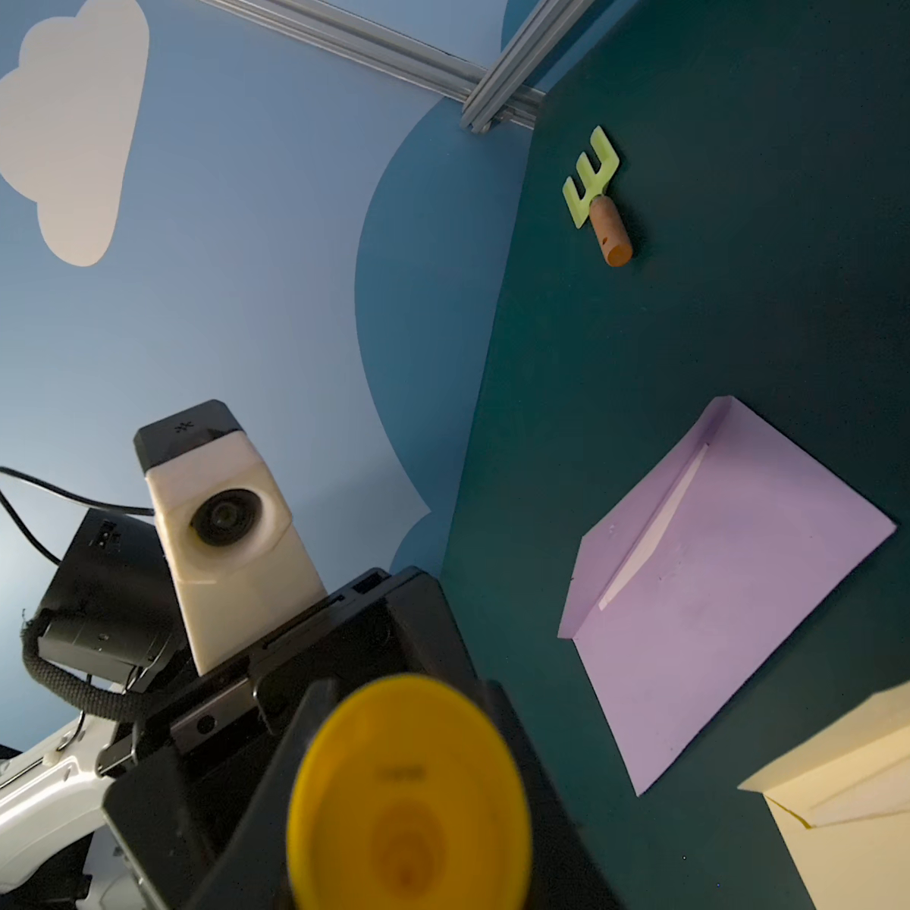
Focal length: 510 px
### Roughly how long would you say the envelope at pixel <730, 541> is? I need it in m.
Roughly 0.208 m.

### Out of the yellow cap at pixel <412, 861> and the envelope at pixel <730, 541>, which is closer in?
The yellow cap.

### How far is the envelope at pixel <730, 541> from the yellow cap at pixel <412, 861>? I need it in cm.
Roughly 30.6 cm.

